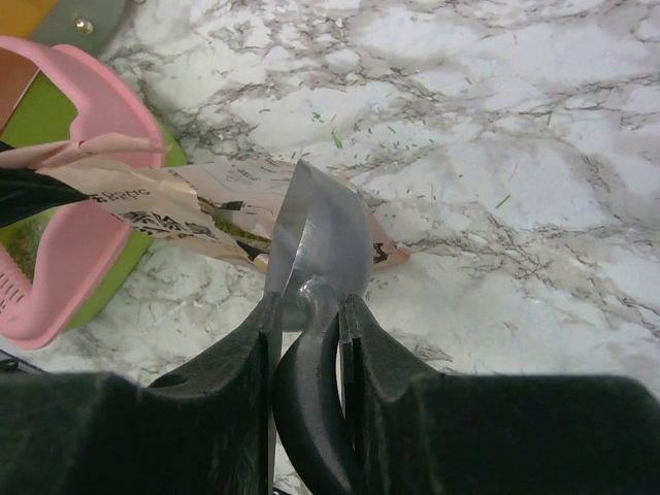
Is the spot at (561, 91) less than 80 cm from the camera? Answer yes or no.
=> yes
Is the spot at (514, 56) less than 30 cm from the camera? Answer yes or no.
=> no
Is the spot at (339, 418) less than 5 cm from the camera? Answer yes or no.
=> no
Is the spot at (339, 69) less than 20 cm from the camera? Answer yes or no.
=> no
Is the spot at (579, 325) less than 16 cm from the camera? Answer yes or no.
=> no
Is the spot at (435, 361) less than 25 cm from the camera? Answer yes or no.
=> no
